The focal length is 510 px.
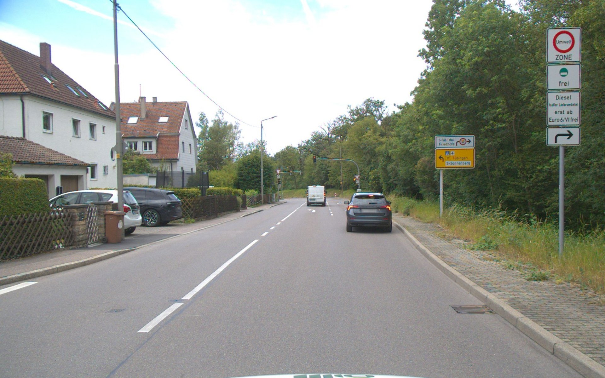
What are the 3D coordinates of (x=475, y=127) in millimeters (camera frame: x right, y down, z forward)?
(9170, -3040, 27695)

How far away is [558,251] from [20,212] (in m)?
11.8

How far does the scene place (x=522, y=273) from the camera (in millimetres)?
8776

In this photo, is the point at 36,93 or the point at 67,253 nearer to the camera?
the point at 67,253

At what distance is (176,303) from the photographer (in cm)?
729

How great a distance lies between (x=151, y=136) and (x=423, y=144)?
40095mm

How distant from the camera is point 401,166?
178ft

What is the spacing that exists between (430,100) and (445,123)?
111 inches

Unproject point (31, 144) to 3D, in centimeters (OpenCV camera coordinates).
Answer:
(-1585, -229, 2929)

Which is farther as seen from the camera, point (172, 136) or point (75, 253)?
point (172, 136)

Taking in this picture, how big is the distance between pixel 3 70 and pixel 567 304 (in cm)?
3288

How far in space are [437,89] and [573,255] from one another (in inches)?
804

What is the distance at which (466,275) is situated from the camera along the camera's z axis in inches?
359

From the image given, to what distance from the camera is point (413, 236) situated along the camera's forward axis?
16.9 metres

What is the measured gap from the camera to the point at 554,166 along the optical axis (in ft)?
67.8

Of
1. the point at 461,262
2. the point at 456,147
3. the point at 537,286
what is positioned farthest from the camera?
the point at 456,147

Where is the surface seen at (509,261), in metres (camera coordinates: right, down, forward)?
(4.34, 1.56, 10.92)

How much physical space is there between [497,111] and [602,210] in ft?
27.1

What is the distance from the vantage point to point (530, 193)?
24.2 meters

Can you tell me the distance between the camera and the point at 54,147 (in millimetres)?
31677

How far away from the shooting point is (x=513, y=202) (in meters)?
26.1

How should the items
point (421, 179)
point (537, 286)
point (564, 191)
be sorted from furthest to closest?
point (421, 179) → point (564, 191) → point (537, 286)
